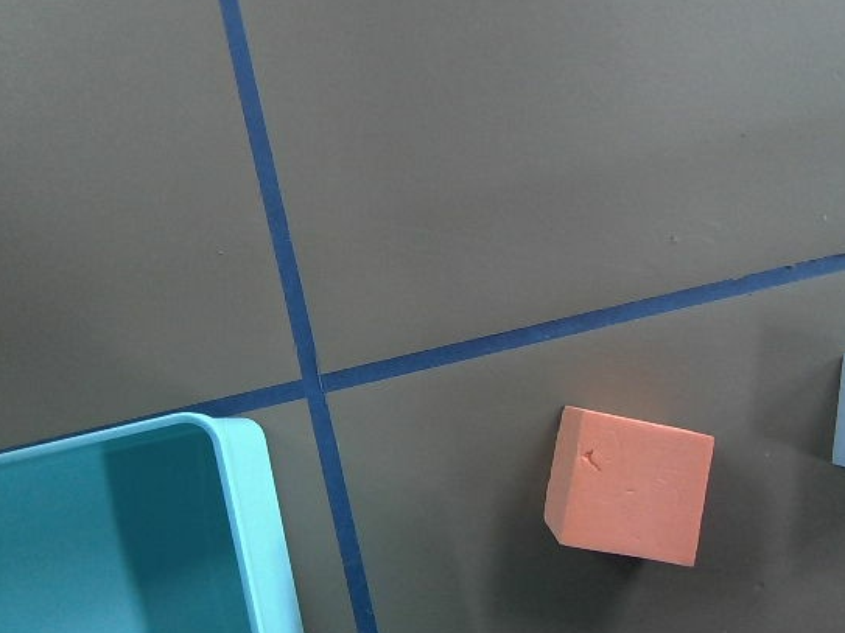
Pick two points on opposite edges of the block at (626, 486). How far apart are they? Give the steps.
True span ~ 5.9 cm
Opposite edges: (616, 552), (638, 420)
Apparent span = sqrt((638 - 616)**2 + (552 - 420)**2) = 134 px
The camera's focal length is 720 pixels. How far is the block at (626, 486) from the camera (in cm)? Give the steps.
Distance = focal length * true span / apparent span = 720 * 5.9 / 134 = 31.7 cm
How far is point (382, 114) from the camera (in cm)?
38.9
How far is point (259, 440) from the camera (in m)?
0.355
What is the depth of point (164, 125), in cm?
37.9
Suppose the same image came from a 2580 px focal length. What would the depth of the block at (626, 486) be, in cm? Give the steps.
Distance = focal length * true span / apparent span = 2580 * 5.9 / 134 = 113.6 cm
